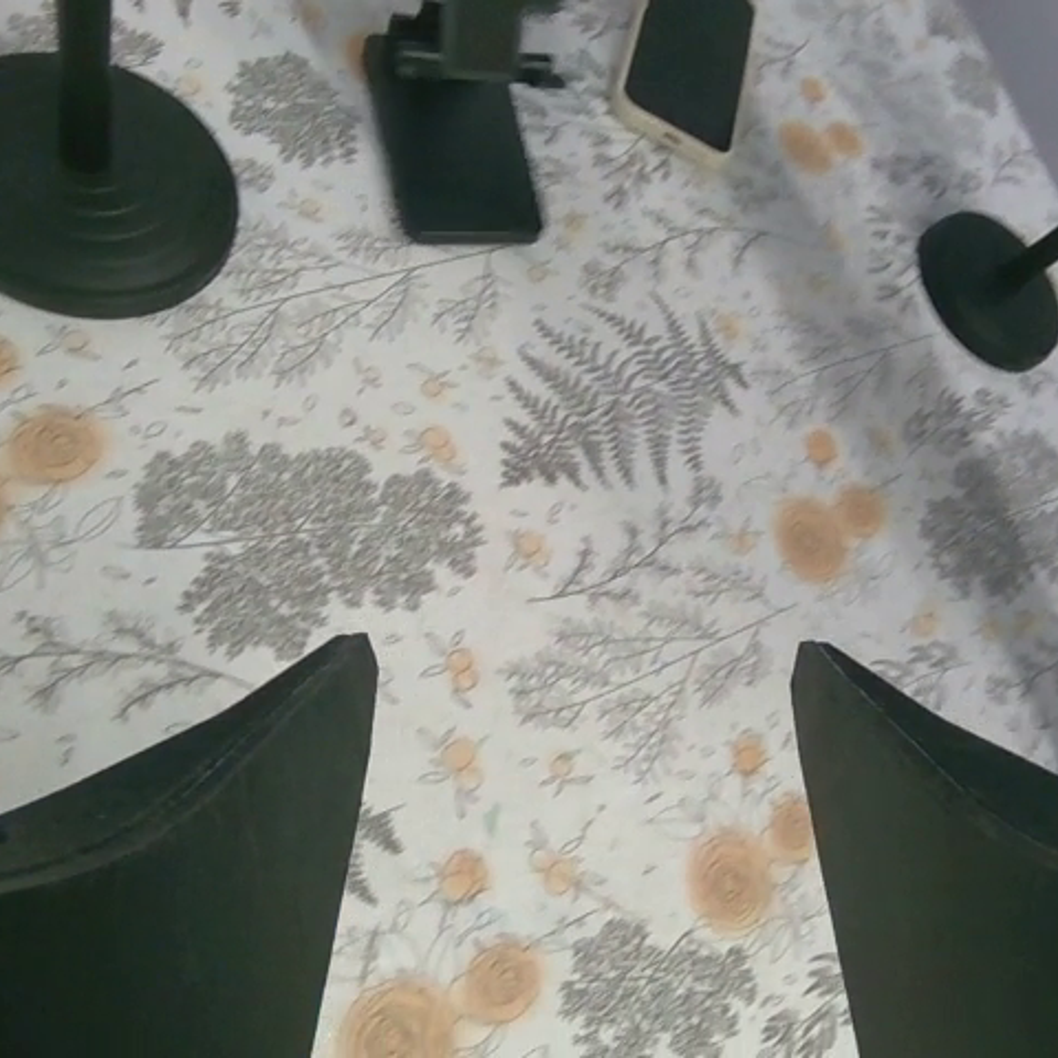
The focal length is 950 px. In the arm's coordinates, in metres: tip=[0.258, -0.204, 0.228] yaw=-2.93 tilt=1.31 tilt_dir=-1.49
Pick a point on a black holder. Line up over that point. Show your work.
Black holder: pixel (69, 166)
Spot straight below the gripper: (318, 818)
Offset right in the image ≈ -0.123 m
Offset up in the image ≈ 0.222 m
Image right, in the arm's axes = (cos(yaw), sin(yaw)) = (cos(-2.93), sin(-2.93)) = (-0.978, -0.210)
Image up, in the arm's axes = (-sin(yaw), cos(yaw)) = (0.210, -0.978)
Move = offset right · image right + offset up · image up = -0.123 · (-0.978, -0.210) + 0.222 · (0.210, -0.978) = (0.167, -0.191) m
New position = tip + move = (0.258, -0.204) + (0.167, -0.191) = (0.425, -0.395) m
Distance to move = √(0.167² + (-0.191)²) = 0.254 m
Lined up before moving (within 0.02 m)? 0.254 ≥ 0.02, so no
